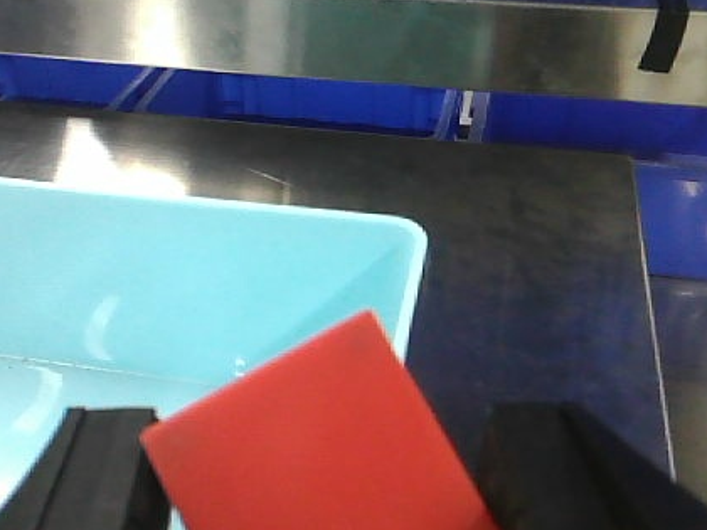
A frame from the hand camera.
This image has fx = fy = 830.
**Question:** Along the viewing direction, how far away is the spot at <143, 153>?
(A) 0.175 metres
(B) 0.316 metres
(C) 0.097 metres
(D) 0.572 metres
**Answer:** D

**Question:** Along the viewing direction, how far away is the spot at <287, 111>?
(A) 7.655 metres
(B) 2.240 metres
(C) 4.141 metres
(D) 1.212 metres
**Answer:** D

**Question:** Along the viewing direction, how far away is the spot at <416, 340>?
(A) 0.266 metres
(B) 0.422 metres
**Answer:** B

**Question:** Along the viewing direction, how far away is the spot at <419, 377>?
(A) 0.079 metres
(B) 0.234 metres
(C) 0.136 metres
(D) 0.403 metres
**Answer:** D

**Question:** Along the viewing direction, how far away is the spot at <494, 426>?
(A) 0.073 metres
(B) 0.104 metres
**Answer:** B

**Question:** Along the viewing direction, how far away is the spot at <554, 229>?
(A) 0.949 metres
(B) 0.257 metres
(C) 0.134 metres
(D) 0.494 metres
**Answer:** D

